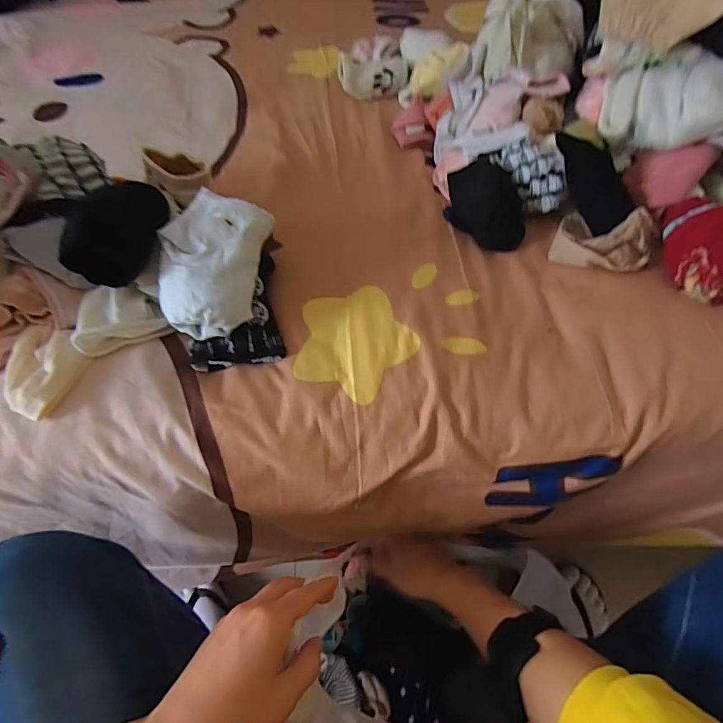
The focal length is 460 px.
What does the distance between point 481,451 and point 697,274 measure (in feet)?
0.803

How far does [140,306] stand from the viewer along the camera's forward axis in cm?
38.4

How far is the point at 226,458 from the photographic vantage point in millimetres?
365

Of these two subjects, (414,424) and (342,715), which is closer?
(414,424)

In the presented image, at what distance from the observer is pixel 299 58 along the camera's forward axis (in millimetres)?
747

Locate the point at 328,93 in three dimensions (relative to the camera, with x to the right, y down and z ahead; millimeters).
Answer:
(-48, -390, 668)

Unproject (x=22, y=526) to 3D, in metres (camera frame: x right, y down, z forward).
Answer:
(-0.290, 0.141, 0.393)

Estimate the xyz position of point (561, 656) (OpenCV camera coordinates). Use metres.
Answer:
(0.153, 0.225, 0.351)

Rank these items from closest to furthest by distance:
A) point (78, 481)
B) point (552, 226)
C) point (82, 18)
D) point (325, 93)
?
1. point (78, 481)
2. point (552, 226)
3. point (325, 93)
4. point (82, 18)

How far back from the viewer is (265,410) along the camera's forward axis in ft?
1.207

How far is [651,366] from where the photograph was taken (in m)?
0.389

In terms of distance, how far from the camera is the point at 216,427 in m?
0.360

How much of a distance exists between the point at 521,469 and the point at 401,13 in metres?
0.869

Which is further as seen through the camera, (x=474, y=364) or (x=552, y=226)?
(x=552, y=226)

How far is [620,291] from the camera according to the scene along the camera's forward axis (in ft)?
1.386

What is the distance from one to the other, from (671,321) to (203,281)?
1.303 feet

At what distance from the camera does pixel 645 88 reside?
45.8 centimetres

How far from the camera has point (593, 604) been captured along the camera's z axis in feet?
2.269

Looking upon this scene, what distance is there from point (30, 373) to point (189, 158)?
0.763 feet

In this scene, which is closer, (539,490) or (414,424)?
(414,424)

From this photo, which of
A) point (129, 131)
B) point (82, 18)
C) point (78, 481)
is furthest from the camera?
point (82, 18)

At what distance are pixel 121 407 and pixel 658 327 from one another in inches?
17.90

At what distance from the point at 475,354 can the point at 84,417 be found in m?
0.318
